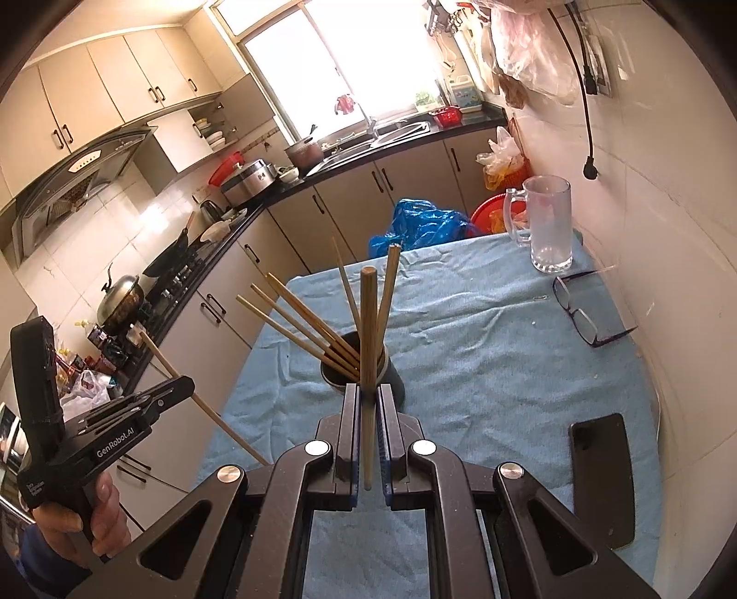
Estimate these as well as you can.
What depth does the camera see the surface at (175, 264) at in metres? Digits only.
=> 1.191
What is the true 3D distance from the surface at (175, 264) to the surface at (503, 112) in metres? Digits only.
=> 1.752
Which one's further back, the surface at (224, 391) or the surface at (397, 134)?
=> surface at (397, 134)
How long would a straight line from the surface at (415, 349) to the surface at (496, 206) be in metres? Digits only.
=> 0.676
between the surface at (221, 258) and the surface at (415, 349) which is further from camera
=> surface at (221, 258)
What is the distance between the camera and the surface at (503, 112) in metres? Digits only.
=> 0.919
